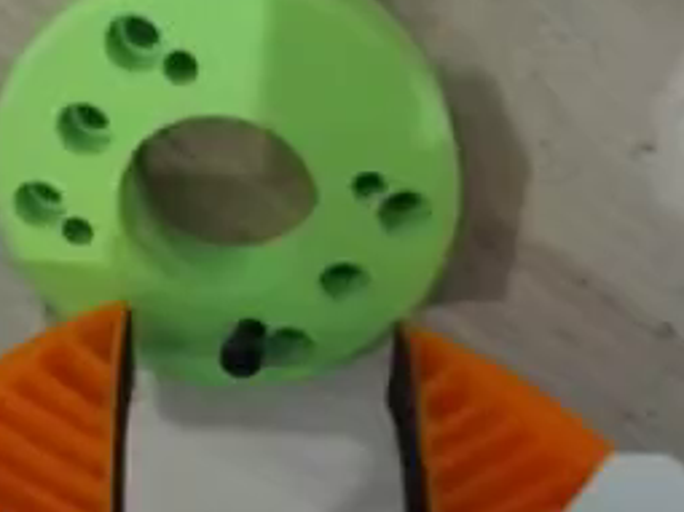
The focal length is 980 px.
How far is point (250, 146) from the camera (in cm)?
19.4
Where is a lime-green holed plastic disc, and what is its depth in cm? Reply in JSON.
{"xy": [223, 33], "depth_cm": 18.5}
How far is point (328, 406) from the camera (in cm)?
23.3
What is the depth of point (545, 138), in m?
0.190
